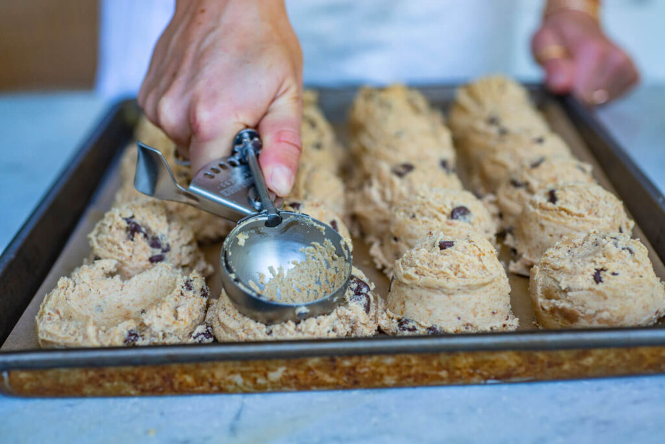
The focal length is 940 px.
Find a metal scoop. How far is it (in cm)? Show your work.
Position in the image: (252, 229)
Opposite edges: (138, 143), (334, 309)
Size in the image = √((334 − 138)² + (309 − 143)²) = 257 px
Actual size ≈ 12.2 cm
Distance from the camera = focal length × actual size / size in the image = 940 × 12.2 / 257 = 44.6 cm
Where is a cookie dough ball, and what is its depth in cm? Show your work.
Position in the image: (310, 327)
Opposite edges: (213, 329), (382, 309)
Size in the image = √((382 − 213)² + (329 − 309)²) = 170 px
Actual size ≈ 7.8 cm
Distance from the camera = focal length × actual size / size in the image = 940 × 7.8 / 170 = 43.1 cm
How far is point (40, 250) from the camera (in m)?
0.503
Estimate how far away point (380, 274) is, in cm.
50.8
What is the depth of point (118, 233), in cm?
48.3
